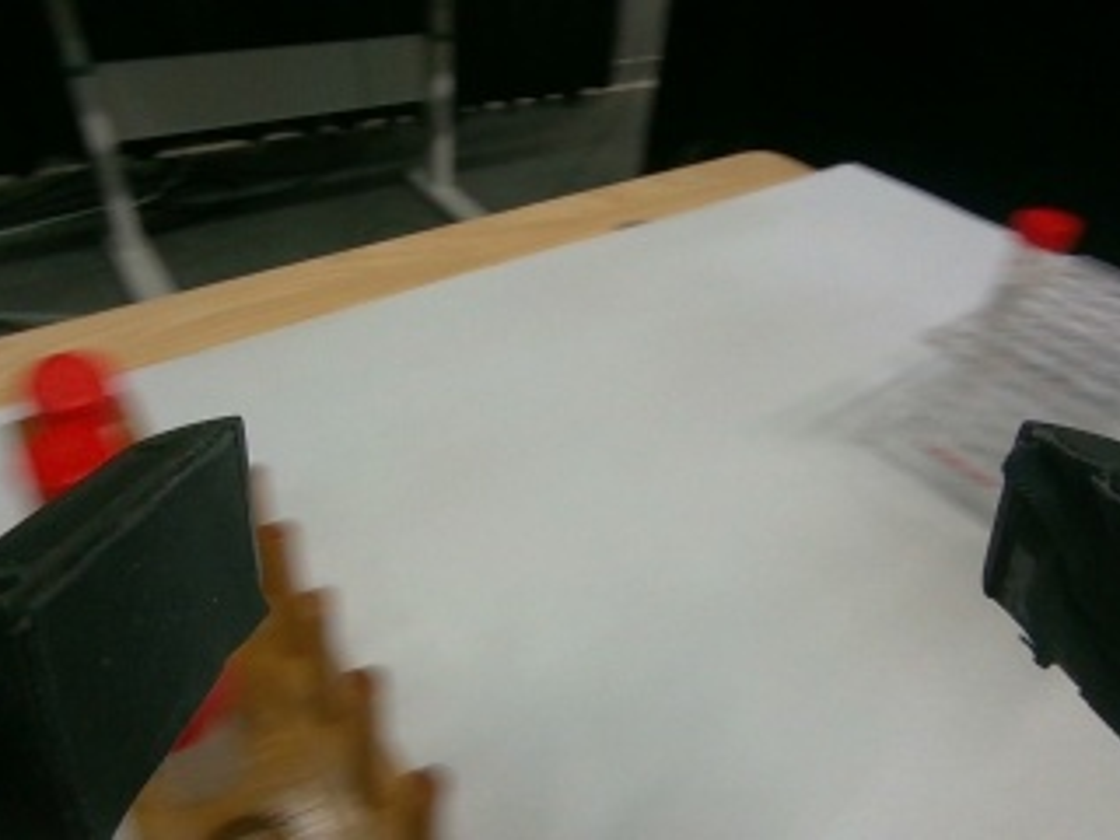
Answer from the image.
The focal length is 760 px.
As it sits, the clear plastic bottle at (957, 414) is 12.4 centimeters tall.
